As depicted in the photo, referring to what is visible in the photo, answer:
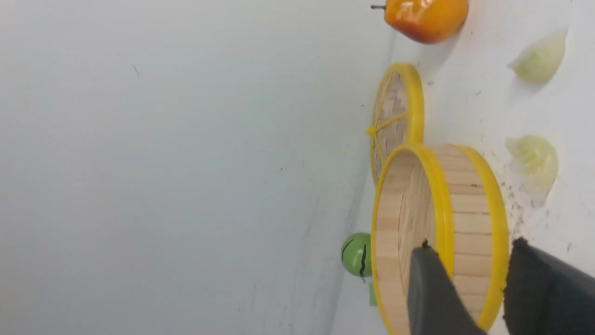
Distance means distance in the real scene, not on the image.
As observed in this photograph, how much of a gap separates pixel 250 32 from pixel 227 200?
35.5 centimetres

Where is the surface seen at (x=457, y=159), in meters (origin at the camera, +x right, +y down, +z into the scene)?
(0.154, -0.016, 0.431)

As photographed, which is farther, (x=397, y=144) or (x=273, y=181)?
(x=273, y=181)

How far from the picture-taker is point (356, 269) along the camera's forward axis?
0.725m

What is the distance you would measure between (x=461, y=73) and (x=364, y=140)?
37.9 centimetres

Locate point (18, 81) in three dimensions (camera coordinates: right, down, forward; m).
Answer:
(-0.495, -0.162, 0.727)

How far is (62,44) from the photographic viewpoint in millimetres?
703

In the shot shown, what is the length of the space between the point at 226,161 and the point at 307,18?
31.8 centimetres

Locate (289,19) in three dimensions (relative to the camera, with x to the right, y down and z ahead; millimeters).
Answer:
(-29, -266, 723)

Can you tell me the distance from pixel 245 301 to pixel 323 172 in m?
0.408

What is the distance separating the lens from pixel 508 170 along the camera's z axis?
39.5 centimetres

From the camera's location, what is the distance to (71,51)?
711 millimetres

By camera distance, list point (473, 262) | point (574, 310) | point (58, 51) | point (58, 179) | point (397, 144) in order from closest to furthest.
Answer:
point (574, 310) → point (473, 262) → point (397, 144) → point (58, 51) → point (58, 179)

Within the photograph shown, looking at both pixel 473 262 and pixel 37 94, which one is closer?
pixel 473 262

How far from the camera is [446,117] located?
1.724ft

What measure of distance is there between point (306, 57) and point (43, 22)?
0.431 m

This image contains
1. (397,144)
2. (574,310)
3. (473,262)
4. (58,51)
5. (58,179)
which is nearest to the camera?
(574,310)

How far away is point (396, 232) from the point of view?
58.8 centimetres

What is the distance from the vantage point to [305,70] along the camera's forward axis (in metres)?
0.771

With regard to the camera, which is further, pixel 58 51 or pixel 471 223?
pixel 58 51

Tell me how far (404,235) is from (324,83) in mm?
348

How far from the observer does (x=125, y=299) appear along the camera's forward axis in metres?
1.002

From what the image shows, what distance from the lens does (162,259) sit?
96.3 centimetres
